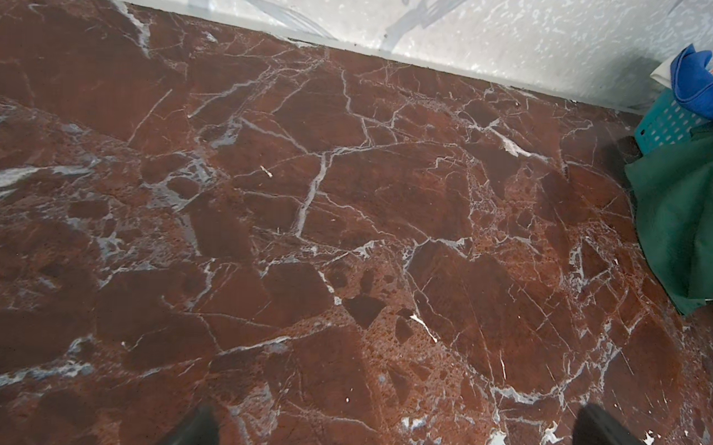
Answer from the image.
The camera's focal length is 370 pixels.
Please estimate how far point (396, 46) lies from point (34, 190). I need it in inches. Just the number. 14.5
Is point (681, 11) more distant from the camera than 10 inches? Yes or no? yes
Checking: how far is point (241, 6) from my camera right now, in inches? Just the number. 15.7
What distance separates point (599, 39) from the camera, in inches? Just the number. 19.1
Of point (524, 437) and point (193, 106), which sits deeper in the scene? point (193, 106)
